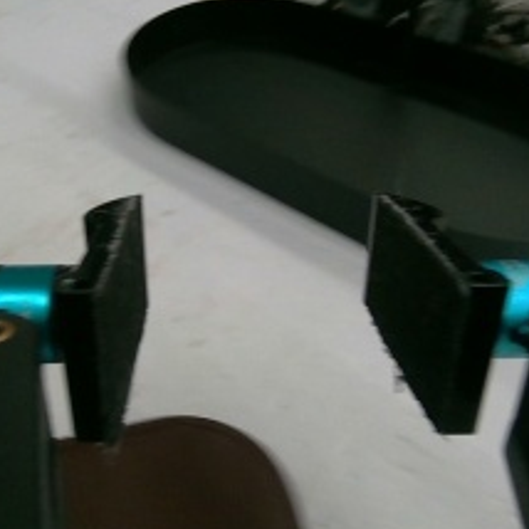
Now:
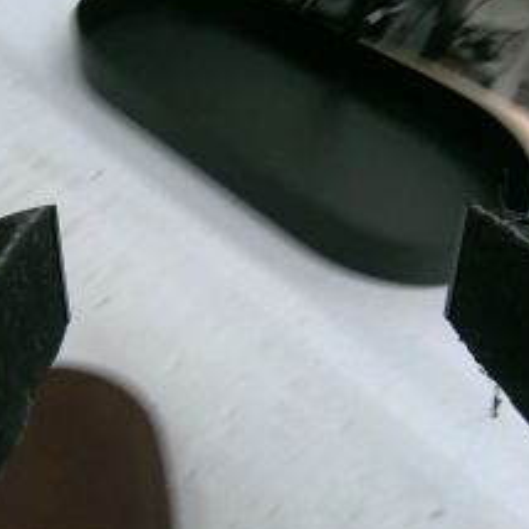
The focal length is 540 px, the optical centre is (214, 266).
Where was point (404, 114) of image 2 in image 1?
[473, 108]
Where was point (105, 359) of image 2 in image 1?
[207, 404]
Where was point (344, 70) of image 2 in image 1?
[402, 71]
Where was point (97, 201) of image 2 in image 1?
[172, 240]
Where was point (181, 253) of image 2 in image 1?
[267, 283]
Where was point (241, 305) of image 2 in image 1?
[339, 330]
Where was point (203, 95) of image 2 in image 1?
[260, 118]
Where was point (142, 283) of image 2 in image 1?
[231, 319]
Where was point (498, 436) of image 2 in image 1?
out of view
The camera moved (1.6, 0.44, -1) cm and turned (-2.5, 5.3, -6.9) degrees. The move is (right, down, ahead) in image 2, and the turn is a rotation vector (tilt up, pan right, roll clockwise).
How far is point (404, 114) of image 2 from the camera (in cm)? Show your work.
Same point in image 1: (473, 108)
Lens distortion: small
Without the rotation = (473, 108) rotated by (2.5, -5.3, 6.9) degrees = (435, 118)
Shift in x = 435 - 404 = 31 px
Pixels from centre = 435 - 214 = 221 px
Depth = (focal length × move right - pixels from centre × move ahead) / shift = (540 × 1.6 - 221 × (-1)) / 31 = (864 - (-221)) / 31 = 1085 / 31 = 35.0 cm
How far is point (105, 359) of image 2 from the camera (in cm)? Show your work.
Same point in image 1: (207, 404)
Lens distortion: small
Without the rotation = (207, 404) rotated by (2.5, -5.3, 6.9) degrees = (142, 375)
Shift in x = 142 - 105 = 37 px
Pixels from centre = 142 - 214 = -72 px
Depth = (focal length × move right - pixels from centre × move ahead) / shift = (540 × 1.6 - (-72) × (-1)) / 37 = (864 - 72) / 37 = 792 / 37 = 21.4 cm
